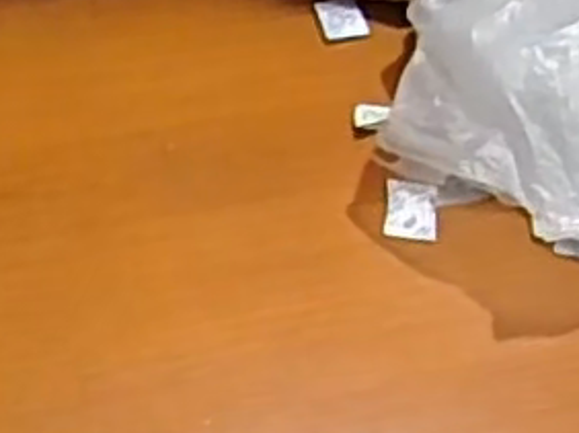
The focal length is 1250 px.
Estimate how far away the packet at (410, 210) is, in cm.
74.2
